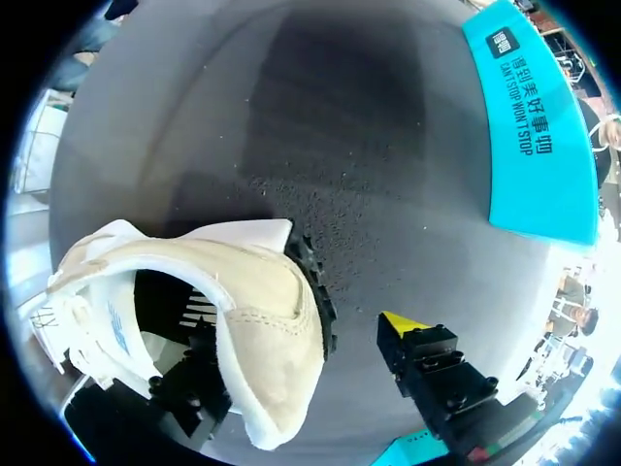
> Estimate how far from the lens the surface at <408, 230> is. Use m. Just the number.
0.16
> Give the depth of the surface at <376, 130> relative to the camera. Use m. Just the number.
0.15
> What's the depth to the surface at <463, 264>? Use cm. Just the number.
18
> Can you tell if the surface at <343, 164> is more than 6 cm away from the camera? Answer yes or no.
yes
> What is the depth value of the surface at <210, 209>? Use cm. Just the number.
13
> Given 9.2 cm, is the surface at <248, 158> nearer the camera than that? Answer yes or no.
no
